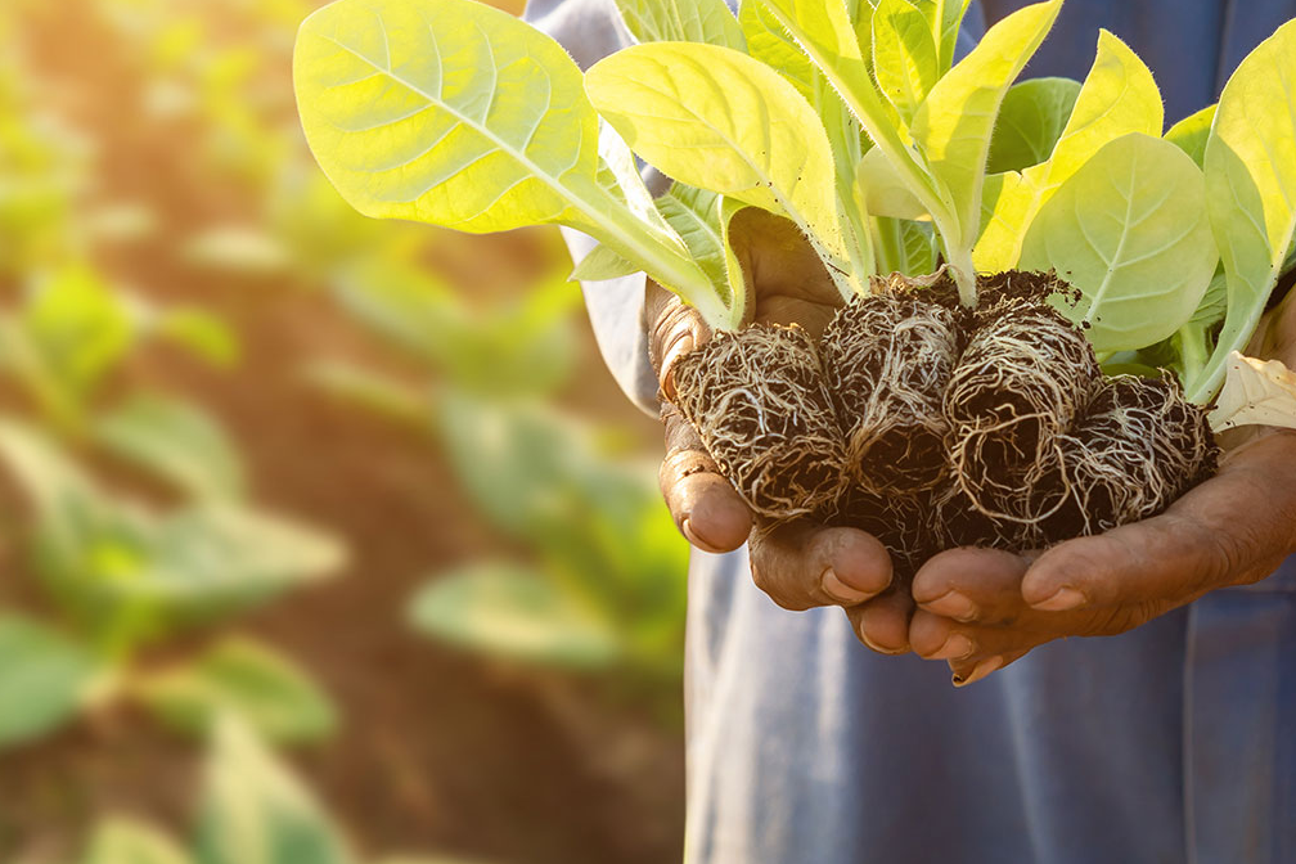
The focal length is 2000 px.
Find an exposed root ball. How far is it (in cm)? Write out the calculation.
Location: (1015, 403)
Opposite edges: (993, 517), (1040, 295)
Apparent size = √((1040 − 993)² + (517 − 295)²) = 227 px
Actual size ≈ 6.1 cm
Distance from the camera = focal length × actual size ÷ apparent size = 2000 × 6.1 ÷ 227 = 53.7 cm
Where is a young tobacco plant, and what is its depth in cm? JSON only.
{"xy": [124, 615], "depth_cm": 154.5}
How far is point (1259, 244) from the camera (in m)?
0.563
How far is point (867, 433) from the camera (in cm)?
54.2
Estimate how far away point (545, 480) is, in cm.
164.0
